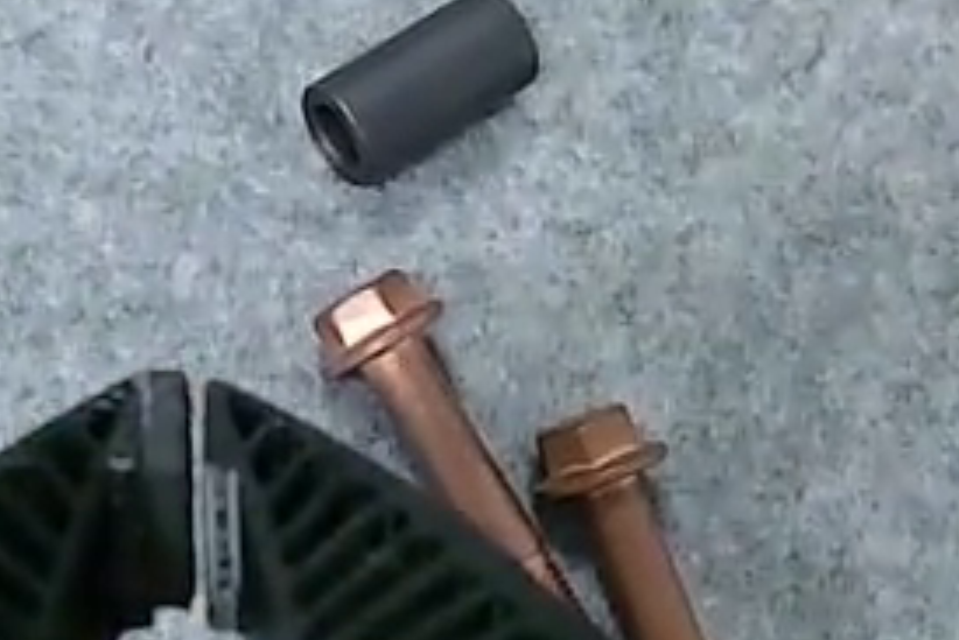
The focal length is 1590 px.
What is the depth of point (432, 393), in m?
0.216
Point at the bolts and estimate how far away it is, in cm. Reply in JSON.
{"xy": [442, 424], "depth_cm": 21.6}
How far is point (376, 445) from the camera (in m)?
0.232
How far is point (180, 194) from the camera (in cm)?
24.2
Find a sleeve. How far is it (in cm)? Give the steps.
Pixel: (418, 82)
Edge pixels: (319, 151), (529, 25)
Span in the image = sqrt((529 - 319)**2 + (151 - 25)**2) = 245 px
Physical span ~ 3.7 cm
Distance = focal length * physical span / span in the image = 1590 * 3.7 / 245 = 24.0 cm
